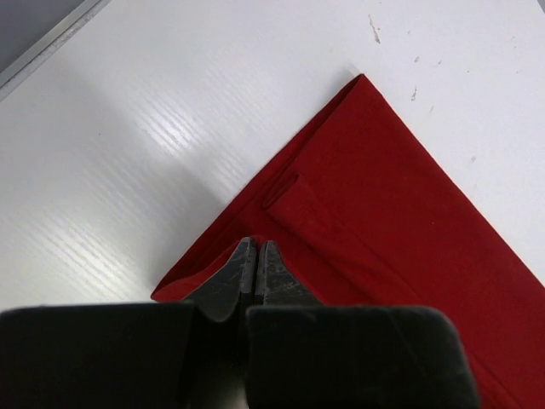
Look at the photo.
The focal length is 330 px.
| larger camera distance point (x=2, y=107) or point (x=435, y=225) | point (x=435, y=225) |
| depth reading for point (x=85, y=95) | 205 millimetres |
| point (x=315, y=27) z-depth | 235 millimetres |
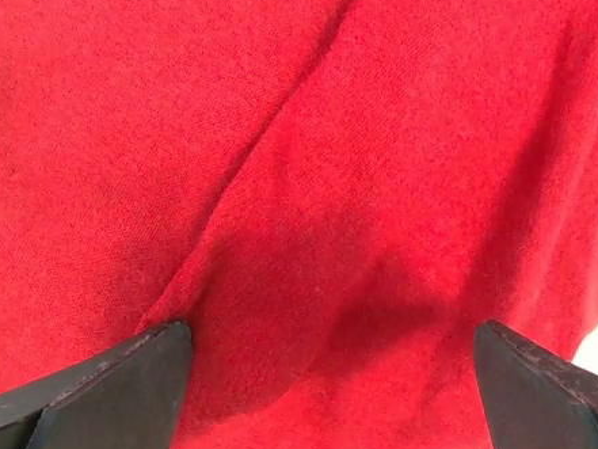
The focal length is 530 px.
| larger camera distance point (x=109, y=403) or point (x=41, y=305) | point (x=41, y=305) |
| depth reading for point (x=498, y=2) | 124 millimetres |
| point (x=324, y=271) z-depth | 139 millimetres |
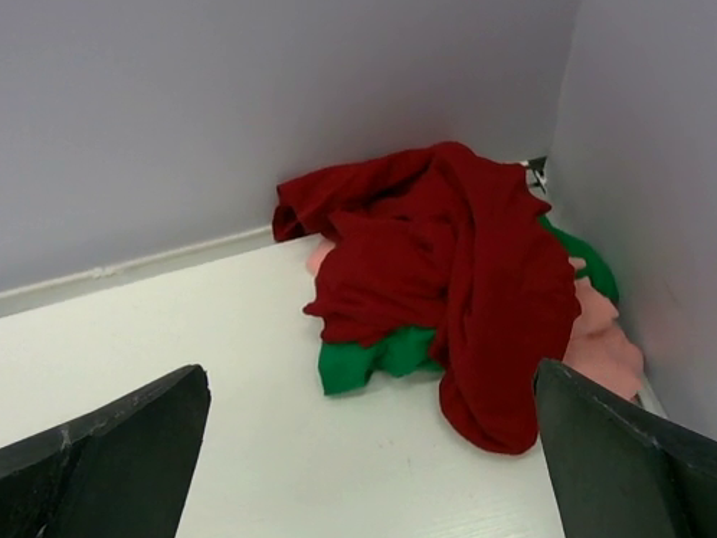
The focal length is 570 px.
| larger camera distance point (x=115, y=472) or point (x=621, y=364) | point (x=621, y=364) |
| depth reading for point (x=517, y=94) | 608 millimetres |
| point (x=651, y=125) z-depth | 464 millimetres |
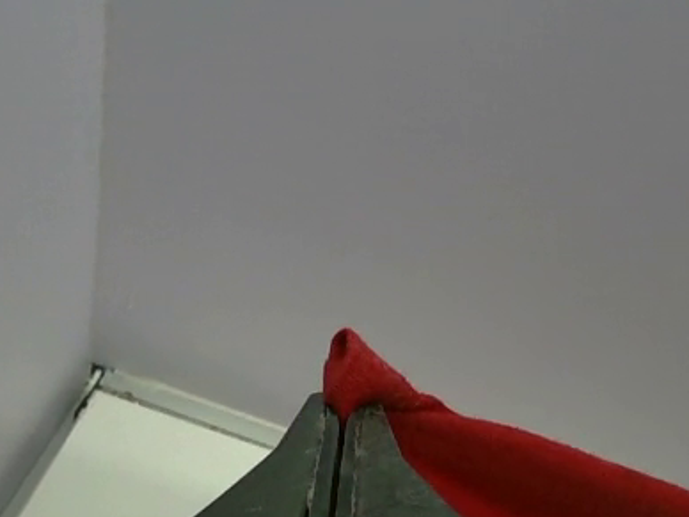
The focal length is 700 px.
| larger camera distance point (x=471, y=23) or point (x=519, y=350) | point (x=519, y=350) |
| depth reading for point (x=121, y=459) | 724 millimetres |
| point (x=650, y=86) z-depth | 506 millimetres |
